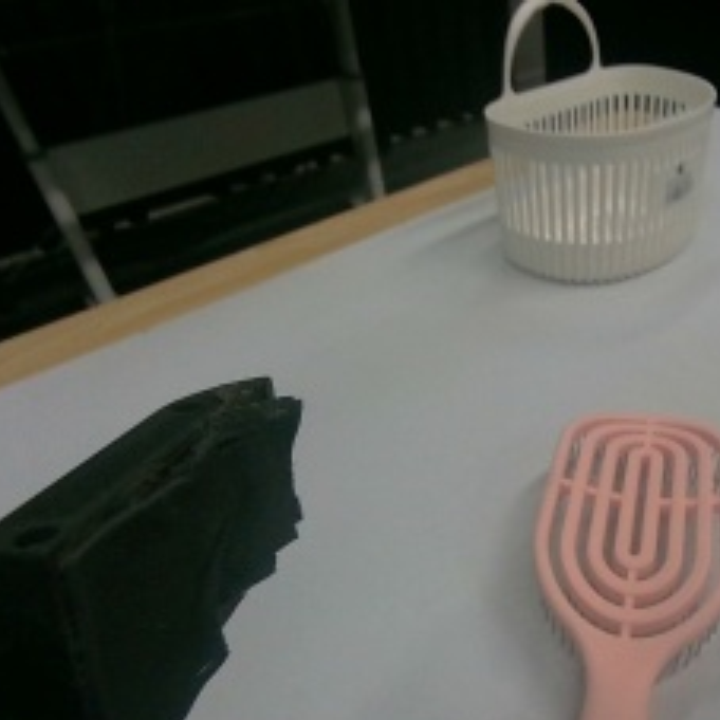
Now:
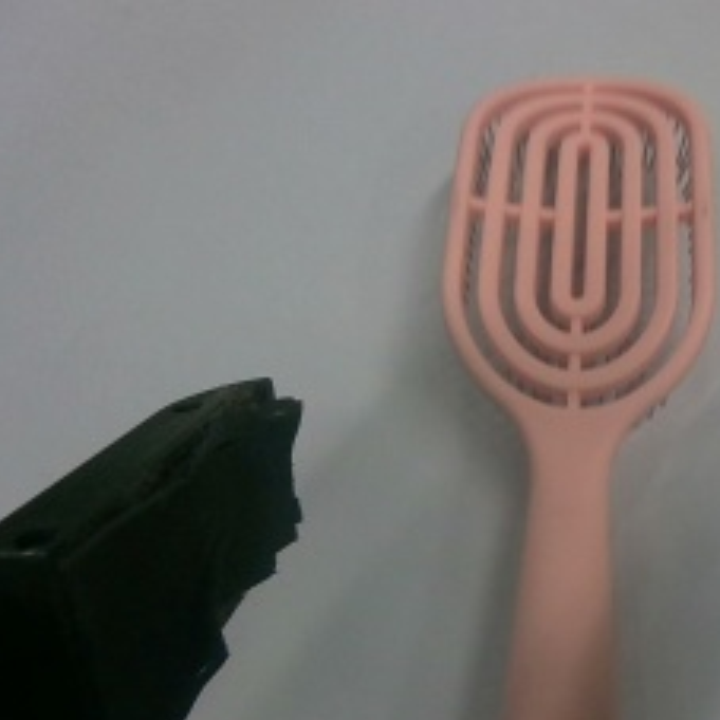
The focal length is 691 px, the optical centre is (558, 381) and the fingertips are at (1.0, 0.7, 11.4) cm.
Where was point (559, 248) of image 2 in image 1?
[623, 520]
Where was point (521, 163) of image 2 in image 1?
[599, 462]
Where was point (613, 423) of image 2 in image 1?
[657, 650]
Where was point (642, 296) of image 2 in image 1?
[683, 558]
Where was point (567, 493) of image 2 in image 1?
[615, 701]
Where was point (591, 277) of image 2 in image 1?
[646, 541]
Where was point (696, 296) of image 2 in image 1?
out of view
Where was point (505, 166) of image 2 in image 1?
[588, 462]
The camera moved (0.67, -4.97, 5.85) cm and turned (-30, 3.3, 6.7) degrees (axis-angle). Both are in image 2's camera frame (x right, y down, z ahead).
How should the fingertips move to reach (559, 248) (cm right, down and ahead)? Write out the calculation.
Match in image 1: (623, 520)
Lens distortion: small
Without the rotation = (623, 520) rotated by (30, -3.3, -6.7) degrees = (578, 142)
Parallax in y = 142 - 248 = -106 px
Pixels from centre = 142 - 381 = -239 px
Depth = (focal length * move down - pixels from centre * move ahead) / parallax = (691 * (-4.97) - (-239) * 5.85) / (-106) = (-3434.27 - (-1398.15)) / (-106) = -2036.12 / (-106) = 19.2 cm
Right of the camera = (x - centre x) * depth / focal length = (559 - 558) * 19.2 / 691 = 0.0 cm
Down from the camera = (y - centre y) * depth / focal length = (248 - 381) * 19.2 / 691 = -3.7 cm
Offset = (right, down, depth) - fingertips = (0.0, -3.7, 19.2) - (1.0, 0.7, 11.4) = (-1.0, -4.4, 7.8) cm
Between the fingers? no
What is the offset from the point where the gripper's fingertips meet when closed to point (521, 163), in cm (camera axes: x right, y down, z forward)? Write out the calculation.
Match in image 1: (599, 462)
Lens distortion: small
Without the rotation = (599, 462) rotated by (30, -3.3, -6.7) degrees = (547, 81)
Parallax in y = 81 - 163 = -82 px
Pixels from centre = 81 - 381 = -300 px
Depth = (focal length * move down - pixels from centre * move ahead) / parallax = (691 * (-4.97) - (-300) * 5.85) / (-82) = (-3434.27 - (-1755)) / (-82) = -1679.27 / (-82) = 20.5 cm
Right of the camera = (x - centre x) * depth / focal length = (521 - 558) * 20.5 / 691 = -1.1 cm
Down from the camera = (y - centre y) * depth / focal length = (163 - 381) * 20.5 / 691 = -6.5 cm
Offset = (right, down, depth) - fingertips = (-1.1, -6.5, 20.5) - (1.0, 0.7, 11.4) = (-2.1, -7.2, 9.1) cm
Between the fingers? no
